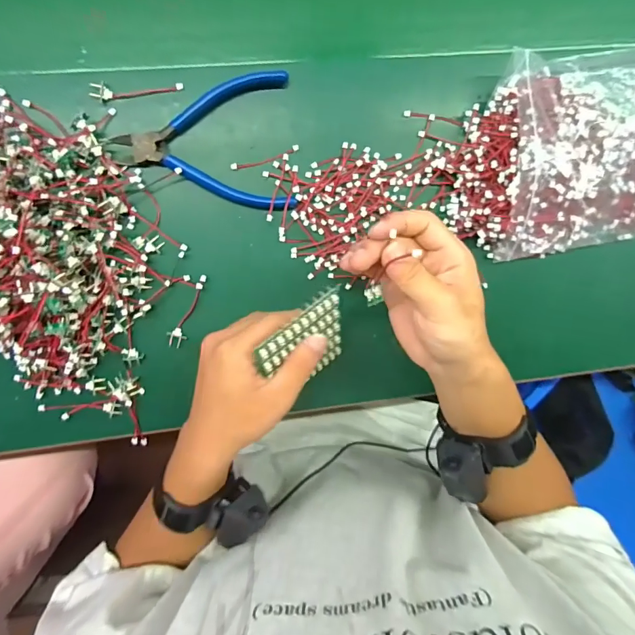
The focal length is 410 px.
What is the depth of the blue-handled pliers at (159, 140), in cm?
32.3
